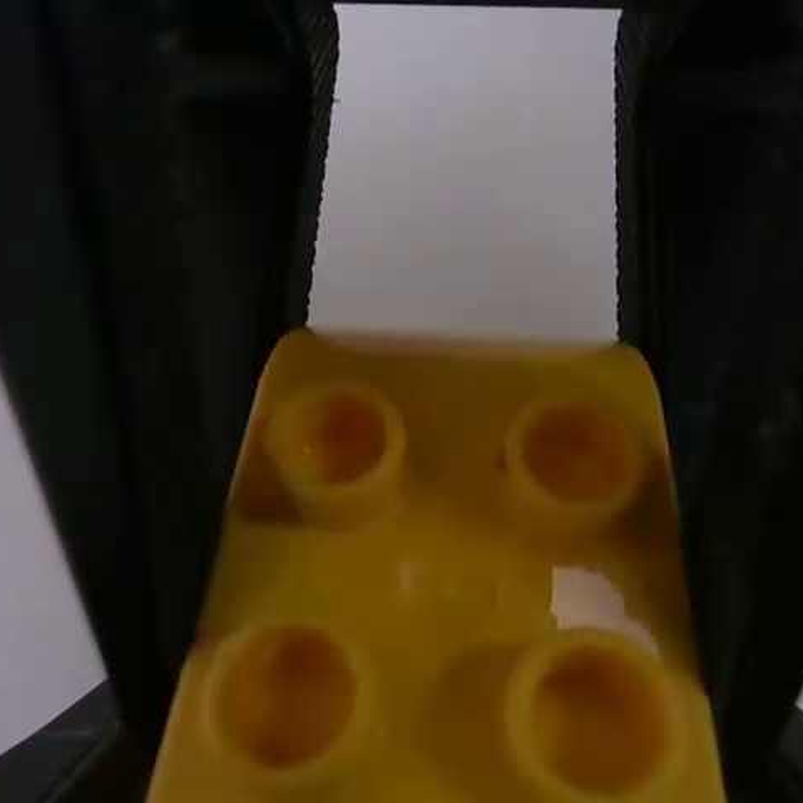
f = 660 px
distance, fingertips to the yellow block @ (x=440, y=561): 42 mm
